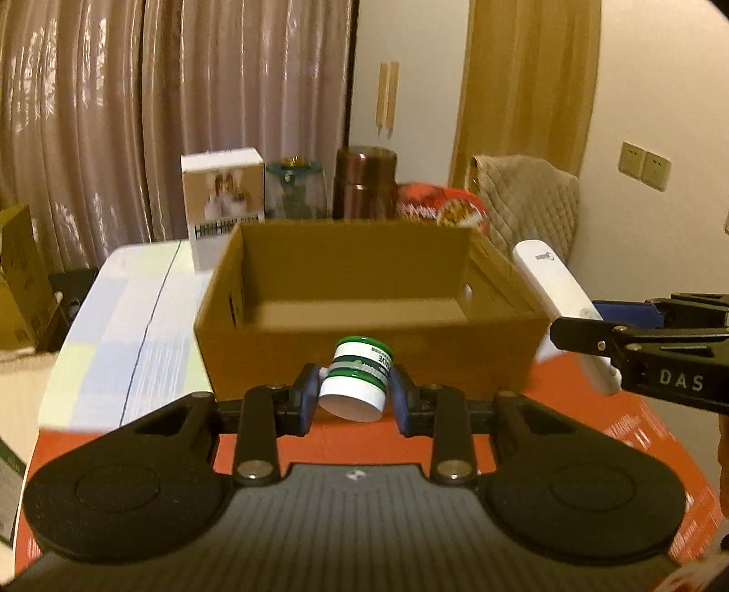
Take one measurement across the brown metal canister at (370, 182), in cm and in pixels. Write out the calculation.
Actual span ~ 10.7 cm
Edge pixels: (334, 182), (394, 182)
Span in the image = 394 - 334 = 60 px
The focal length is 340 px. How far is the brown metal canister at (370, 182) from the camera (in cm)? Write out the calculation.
Distance = focal length * actual span / span in the image = 340 * 10.7 / 60 = 60.6 cm
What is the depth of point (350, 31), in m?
1.104
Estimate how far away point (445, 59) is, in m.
0.654
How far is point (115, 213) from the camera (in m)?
1.226
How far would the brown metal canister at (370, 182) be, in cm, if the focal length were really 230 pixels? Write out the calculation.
Distance = focal length * actual span / span in the image = 230 * 10.7 / 60 = 41.0 cm
